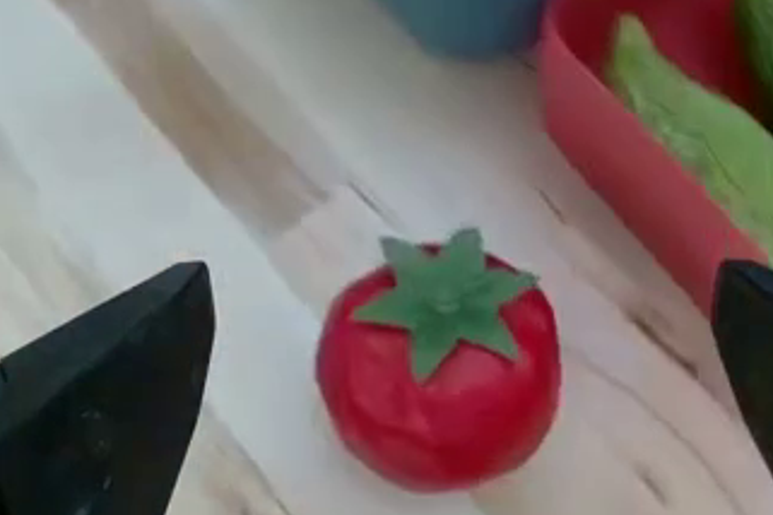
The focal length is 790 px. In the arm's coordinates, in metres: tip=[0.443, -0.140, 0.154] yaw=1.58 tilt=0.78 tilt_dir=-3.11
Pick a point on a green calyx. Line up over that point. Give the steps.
Green calyx: pixel (449, 294)
Where the gripper would land: (443, 389)
Offset right in the picture ≈ 0.002 m
Offset up in the picture ≈ 0.024 m
Picture right, in the arm's axes = (cos(yaw), sin(yaw)) = (cos(1.58), sin(1.58)) = (-0.009, 1.000)
Picture up, in the arm's axes = (-sin(yaw), cos(yaw)) = (-1.000, -0.009)
Move = offset right * picture right + offset up * picture up = 0.002 * (-0.009, 1.000) + 0.024 * (-1.000, -0.009) = (-0.024, 0.002) m
New position = tip + move = (0.443, -0.140) + (-0.024, 0.002) = (0.419, -0.138) m
Distance to move = sqrt((-0.024)^2 + 0.002^2) = 0.024 m
Already lined up (within 0.02 m)? 0.024 >= 0.02, so no
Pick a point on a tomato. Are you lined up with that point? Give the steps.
Tomato: pixel (439, 342)
Where the gripper would land: (443, 389)
Offset right in the picture ≈ -0.001 m
Offset up in the picture ≈ 0.011 m
Picture right, in the arm's axes = (cos(yaw), sin(yaw)) = (cos(1.58), sin(1.58)) = (-0.009, 1.000)
Picture up, in the arm's axes = (-sin(yaw), cos(yaw)) = (-1.000, -0.009)
Move = offset right * picture right + offset up * picture up = -0.001 * (-0.009, 1.000) + 0.011 * (-1.000, -0.009) = (-0.011, -0.001) m
New position = tip + move = (0.443, -0.140) + (-0.011, -0.001) = (0.432, -0.141) m
Distance to move = sqrt((-0.011)^2 + (-0.001)^2) = 0.011 m
Lined up (within 0.02 m)? 0.011 < 0.02, so yes
